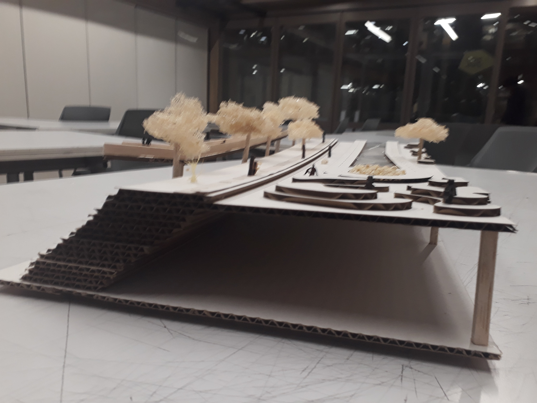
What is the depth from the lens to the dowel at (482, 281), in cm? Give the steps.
Opposite edges: (489, 230), (479, 345)
Actual size across the line of sight ≈ 5.1 cm
Size in pixels = √((489 - 479)² + (345 - 230)²) = 115 px
Focal length ≈ 420 px
Distance from the camera = focal length · actual size / size in pixels = 420 · 5.1 / 115 = 18.6 cm
